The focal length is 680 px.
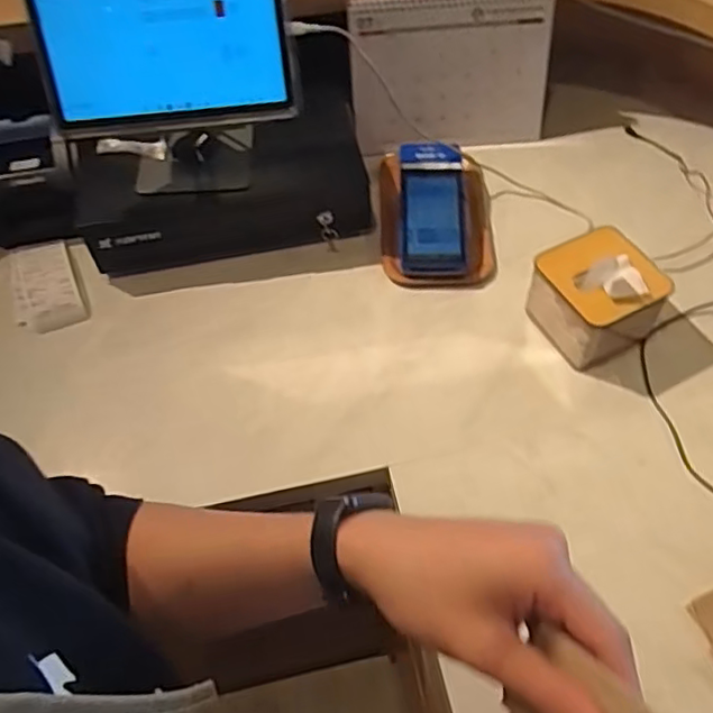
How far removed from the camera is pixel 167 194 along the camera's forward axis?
79.1 cm

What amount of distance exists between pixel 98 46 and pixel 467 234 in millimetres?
441

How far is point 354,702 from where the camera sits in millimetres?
1371

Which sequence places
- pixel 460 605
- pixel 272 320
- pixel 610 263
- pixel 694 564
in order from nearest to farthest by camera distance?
1. pixel 460 605
2. pixel 694 564
3. pixel 610 263
4. pixel 272 320

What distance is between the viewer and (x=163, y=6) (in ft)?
2.211

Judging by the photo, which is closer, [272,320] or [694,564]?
[694,564]

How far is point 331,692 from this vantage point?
4.568 ft

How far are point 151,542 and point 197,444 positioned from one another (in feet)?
1.054

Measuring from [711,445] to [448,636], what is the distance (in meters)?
0.494

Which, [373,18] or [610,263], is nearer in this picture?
[610,263]

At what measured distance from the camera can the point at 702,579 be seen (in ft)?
1.980

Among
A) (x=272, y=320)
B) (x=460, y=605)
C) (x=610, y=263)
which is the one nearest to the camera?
(x=460, y=605)

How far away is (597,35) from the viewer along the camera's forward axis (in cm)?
92.9

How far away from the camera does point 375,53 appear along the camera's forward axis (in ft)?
2.865

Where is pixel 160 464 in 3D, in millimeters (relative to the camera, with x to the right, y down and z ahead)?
(-207, 114, 730)

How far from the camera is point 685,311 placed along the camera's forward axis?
77.9cm

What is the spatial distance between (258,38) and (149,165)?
8.42 inches

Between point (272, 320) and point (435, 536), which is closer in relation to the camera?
point (435, 536)

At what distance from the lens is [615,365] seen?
75.4cm

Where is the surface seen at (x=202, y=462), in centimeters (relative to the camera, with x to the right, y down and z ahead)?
(-16.1, 11.1, 72.3)

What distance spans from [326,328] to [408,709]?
92.3 centimetres

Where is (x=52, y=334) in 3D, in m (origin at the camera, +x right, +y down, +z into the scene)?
(-0.347, -0.026, 0.794)

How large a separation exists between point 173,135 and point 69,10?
17.1 cm
